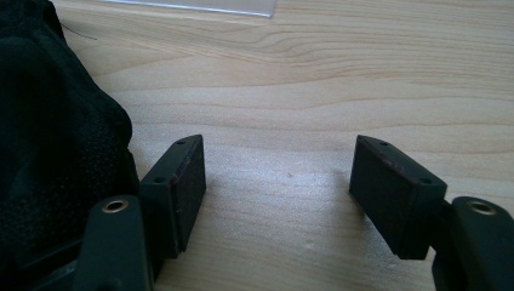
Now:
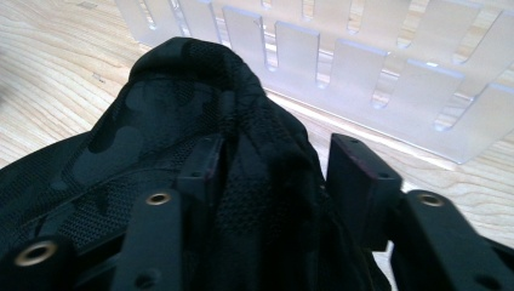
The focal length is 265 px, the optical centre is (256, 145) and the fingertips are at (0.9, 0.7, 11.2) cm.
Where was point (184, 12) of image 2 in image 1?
out of view
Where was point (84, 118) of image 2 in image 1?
out of view
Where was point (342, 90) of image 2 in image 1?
out of view
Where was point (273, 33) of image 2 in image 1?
out of view
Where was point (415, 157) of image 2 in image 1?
[224, 22]
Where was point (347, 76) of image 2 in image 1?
out of view
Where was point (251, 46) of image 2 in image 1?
out of view
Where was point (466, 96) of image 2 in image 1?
out of view
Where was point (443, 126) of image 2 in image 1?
out of view
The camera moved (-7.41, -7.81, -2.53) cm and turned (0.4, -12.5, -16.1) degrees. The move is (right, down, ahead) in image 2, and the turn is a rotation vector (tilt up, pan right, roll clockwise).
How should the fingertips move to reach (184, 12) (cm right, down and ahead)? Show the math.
Same point in image 1: out of view, so can't triangulate
Depth ≈ 19.2 cm
Right of the camera = (x − centre x) × depth ÷ focal length = (184 − 256) × 19.2 ÷ 265 = -5.2 cm
Down from the camera = (y − centre y) × depth ÷ focal length = (12 − 145) × 19.2 ÷ 265 = -9.6 cm
From the fingertips = (right, down, depth) − fingertips = (-5.2, -9.6, 19.2) − (0.9, 0.7, 11.2) = (-6.1, -10.3, 8.0) cm
Would closing now pinch that exact spot? no
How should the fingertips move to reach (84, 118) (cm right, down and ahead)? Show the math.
Same point in image 1: out of view, so can't triangulate
Depth ≈ 21.6 cm
Right of the camera ≈ -14.2 cm
Down from the camera ≈ -2.2 cm
From the fingertips = (right, down, depth) − fingertips = (-14.2, -2.2, 21.6) − (0.9, 0.7, 11.2) = (-15.1, -2.9, 10.4) cm
Would closing now pinch that exact spot? no
